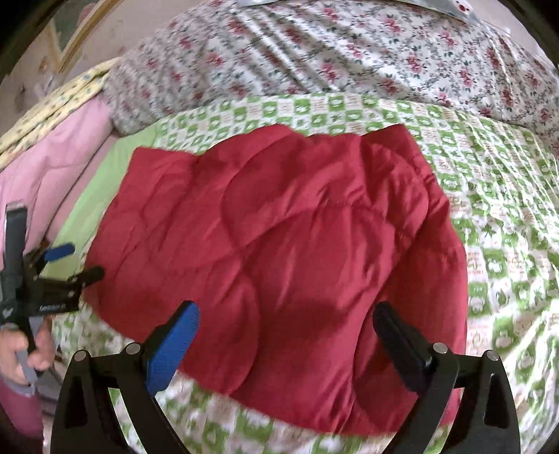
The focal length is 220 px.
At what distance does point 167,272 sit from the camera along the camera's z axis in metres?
0.166

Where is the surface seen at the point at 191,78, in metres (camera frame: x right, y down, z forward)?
(-0.245, -0.416, 0.466)

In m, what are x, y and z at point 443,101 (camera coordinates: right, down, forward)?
(0.389, -0.309, 0.346)

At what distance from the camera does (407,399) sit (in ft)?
0.266

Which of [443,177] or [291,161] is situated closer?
[291,161]

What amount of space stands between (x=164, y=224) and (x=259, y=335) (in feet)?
0.508

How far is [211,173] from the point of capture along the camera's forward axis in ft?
0.762

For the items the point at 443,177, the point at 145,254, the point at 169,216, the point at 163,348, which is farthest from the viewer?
the point at 443,177

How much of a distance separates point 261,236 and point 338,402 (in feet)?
0.429

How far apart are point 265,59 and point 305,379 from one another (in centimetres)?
58.1

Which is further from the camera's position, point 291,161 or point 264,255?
point 291,161

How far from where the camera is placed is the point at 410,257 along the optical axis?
0.136m

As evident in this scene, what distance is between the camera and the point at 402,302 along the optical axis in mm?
119

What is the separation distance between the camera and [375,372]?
0.100m

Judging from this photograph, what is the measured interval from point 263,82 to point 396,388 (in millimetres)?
596

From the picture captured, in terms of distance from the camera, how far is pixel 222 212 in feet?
0.625

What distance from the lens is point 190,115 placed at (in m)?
0.545

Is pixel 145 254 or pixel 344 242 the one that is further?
pixel 145 254

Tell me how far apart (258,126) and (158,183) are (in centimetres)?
29.5

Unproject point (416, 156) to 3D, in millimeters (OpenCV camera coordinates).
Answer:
(143, -76, 188)

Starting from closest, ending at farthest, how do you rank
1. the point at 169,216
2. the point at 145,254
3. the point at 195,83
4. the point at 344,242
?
the point at 344,242
the point at 145,254
the point at 169,216
the point at 195,83

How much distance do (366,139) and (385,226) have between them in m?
0.122

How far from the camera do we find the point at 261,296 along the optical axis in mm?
138
